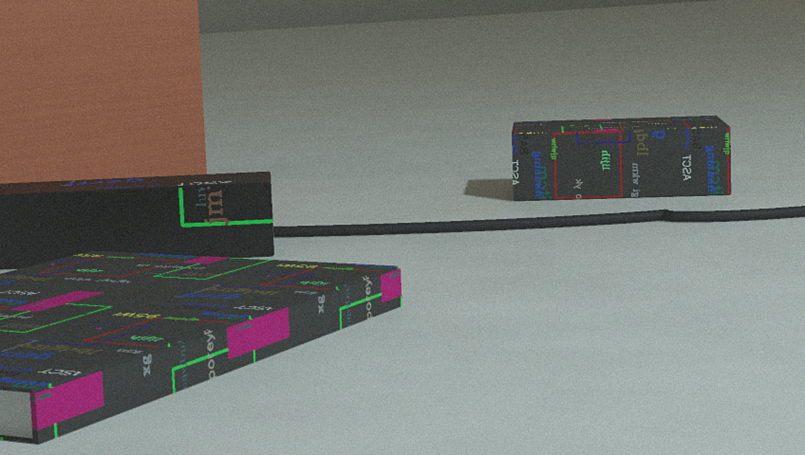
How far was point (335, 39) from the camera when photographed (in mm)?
3631

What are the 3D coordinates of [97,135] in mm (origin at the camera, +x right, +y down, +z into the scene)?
(-179, -54, 1055)

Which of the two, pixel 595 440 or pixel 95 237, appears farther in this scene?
pixel 95 237

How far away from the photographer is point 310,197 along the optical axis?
1060 mm

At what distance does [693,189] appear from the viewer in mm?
998

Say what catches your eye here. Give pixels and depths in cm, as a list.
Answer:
- book (159,328): 59.5 cm

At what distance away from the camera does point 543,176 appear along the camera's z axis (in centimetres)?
100.3

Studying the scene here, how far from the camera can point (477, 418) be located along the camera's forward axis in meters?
0.524

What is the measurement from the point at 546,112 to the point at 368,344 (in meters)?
1.000

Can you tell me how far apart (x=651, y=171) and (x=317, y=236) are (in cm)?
20.9

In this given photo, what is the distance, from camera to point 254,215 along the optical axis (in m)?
0.838

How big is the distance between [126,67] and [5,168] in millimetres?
107

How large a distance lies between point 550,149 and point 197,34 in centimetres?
24.9

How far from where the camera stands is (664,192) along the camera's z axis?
3.278 ft

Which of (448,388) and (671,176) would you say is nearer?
(448,388)

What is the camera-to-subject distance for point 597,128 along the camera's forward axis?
1.006 meters

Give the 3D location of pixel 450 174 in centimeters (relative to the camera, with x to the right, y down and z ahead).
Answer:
(3.1, -3.4, 115.0)

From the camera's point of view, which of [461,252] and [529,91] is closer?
[461,252]
